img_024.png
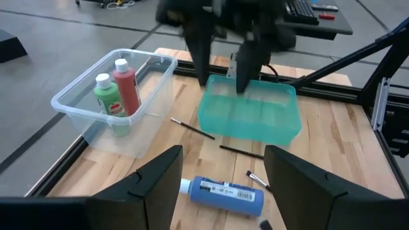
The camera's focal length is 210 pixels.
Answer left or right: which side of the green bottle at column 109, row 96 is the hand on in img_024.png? right
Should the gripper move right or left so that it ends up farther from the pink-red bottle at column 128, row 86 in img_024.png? right
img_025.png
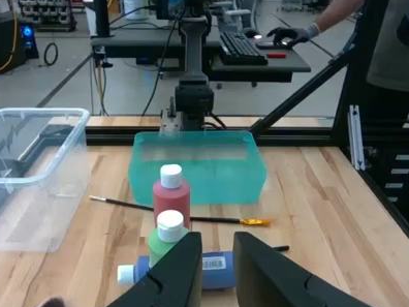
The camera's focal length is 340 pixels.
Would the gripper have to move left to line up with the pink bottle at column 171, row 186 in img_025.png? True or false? true
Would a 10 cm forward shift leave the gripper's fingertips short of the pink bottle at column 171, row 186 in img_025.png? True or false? true
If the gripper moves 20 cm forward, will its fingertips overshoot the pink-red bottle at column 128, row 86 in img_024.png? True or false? false
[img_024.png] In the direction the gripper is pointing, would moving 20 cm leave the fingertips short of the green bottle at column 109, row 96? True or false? true
